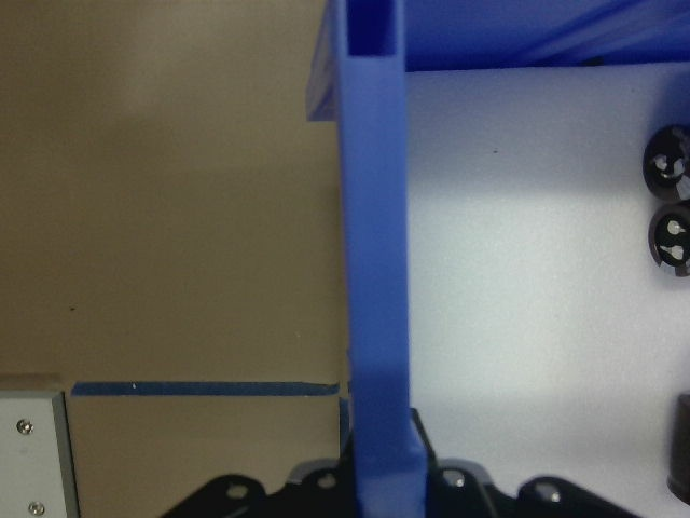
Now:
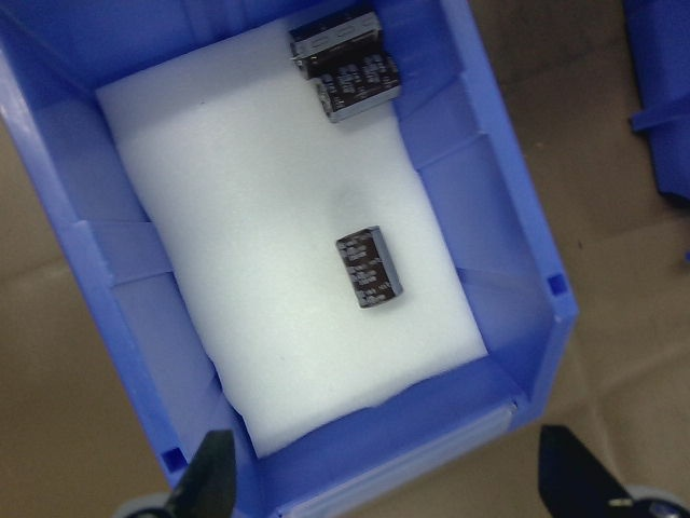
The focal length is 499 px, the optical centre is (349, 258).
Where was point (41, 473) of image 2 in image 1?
[100, 205]
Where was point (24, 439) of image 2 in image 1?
[96, 163]
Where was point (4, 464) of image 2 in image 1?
[68, 181]
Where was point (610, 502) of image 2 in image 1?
on the gripper
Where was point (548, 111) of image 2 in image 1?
out of view
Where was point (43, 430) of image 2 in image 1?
[118, 162]
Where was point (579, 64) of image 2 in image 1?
out of view
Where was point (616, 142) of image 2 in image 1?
out of view
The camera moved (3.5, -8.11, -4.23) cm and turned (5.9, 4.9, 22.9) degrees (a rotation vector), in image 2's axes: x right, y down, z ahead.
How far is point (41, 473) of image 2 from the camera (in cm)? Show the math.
Same point in image 1: (100, 205)
Lens distortion: small
Corrected for the turn = (100, 205) rotated by (-5.9, -4.9, -22.9) degrees = (53, 369)
Disparity in y = 369 − 473 = -104 px
Pixels from centre = 369 − 258 = 111 px
Depth = (focal length × move down − pixels from centre × move ahead) ÷ disparity = (499 × (-8.11) − 111 × (-4.23)) ÷ (-104) = (-4046.89 − (-469.53)) ÷ (-104) = -3577.36 ÷ (-104) = 34.4 cm
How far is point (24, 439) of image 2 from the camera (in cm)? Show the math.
Same point in image 1: (96, 163)
Lens distortion: small
Corrected for the turn = (96, 163) rotated by (-5.9, -4.9, -22.9) degrees = (34, 330)
Disparity in y = 330 − 439 = -109 px
Pixels from centre = 330 − 258 = 72 px
Depth = (focal length × move down − pixels from centre × move ahead) ÷ disparity = (499 × (-8.11) − 72 × (-4.23)) ÷ (-109) = (-4046.89 − (-304.56)) ÷ (-109) = -3742.33 ÷ (-109) = 34.3 cm
